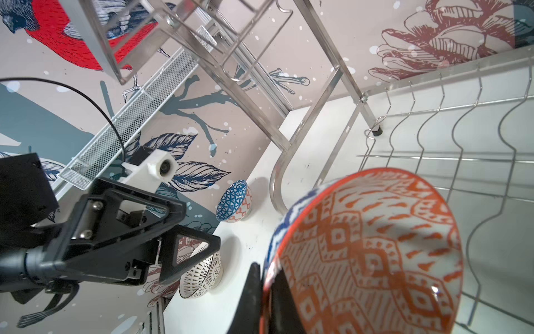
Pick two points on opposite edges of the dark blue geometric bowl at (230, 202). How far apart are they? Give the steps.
True size ≈ 12.0 cm
Edges: (217, 219), (245, 181)
Apparent size = √((245 - 217)² + (219 - 181)²) = 47 px
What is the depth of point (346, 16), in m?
0.40
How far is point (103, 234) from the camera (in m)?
0.14
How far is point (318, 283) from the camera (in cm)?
13.0
